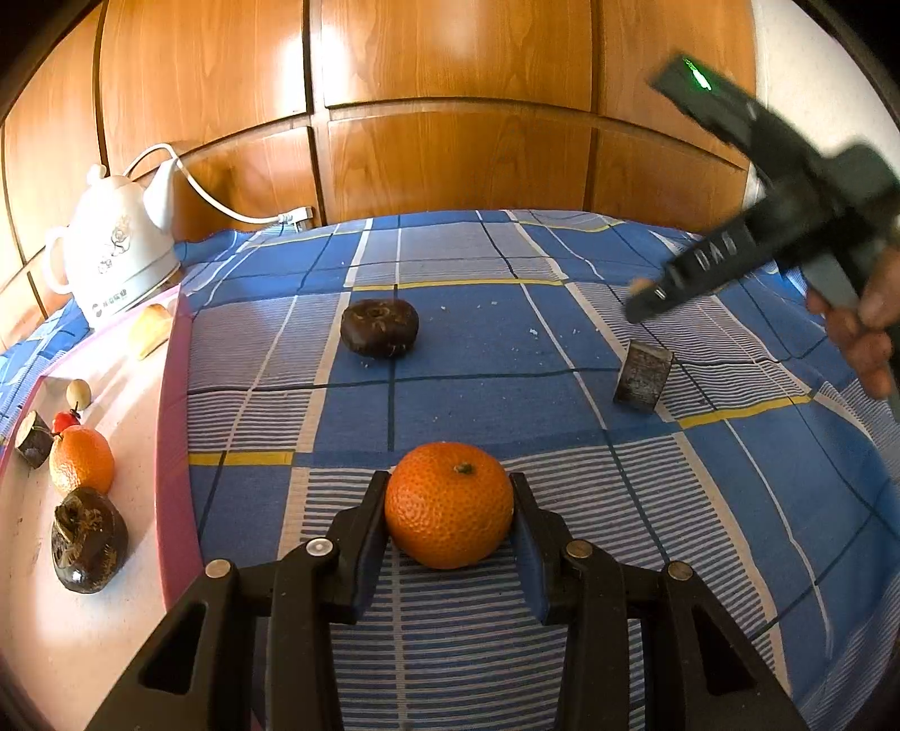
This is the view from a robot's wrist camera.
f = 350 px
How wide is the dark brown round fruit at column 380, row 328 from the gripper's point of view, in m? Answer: 0.043 m
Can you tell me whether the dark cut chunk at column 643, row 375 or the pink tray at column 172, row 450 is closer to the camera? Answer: the pink tray
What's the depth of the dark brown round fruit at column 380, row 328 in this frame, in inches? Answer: 7.0 in
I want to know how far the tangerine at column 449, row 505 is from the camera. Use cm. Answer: 8.7 cm
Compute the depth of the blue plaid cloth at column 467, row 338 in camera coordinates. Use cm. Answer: 20.2 cm
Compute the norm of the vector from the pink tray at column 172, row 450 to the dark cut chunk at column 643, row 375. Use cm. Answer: 21.0 cm
